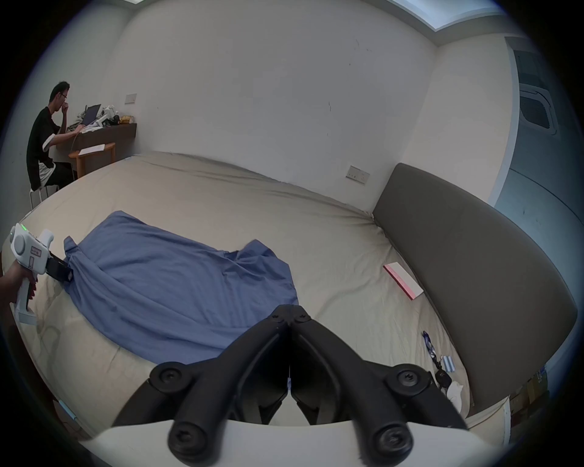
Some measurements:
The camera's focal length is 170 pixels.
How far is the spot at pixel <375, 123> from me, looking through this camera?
100.4cm.
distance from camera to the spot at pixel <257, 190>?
96.5cm.
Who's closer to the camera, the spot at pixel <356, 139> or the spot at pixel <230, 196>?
The spot at pixel <230, 196>.
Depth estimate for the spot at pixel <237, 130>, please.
106.4cm.
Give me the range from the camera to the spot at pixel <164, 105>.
88.7cm.
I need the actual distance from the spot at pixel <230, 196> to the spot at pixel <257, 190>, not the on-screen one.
20.5cm.
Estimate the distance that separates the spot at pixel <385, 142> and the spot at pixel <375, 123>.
16.8cm.
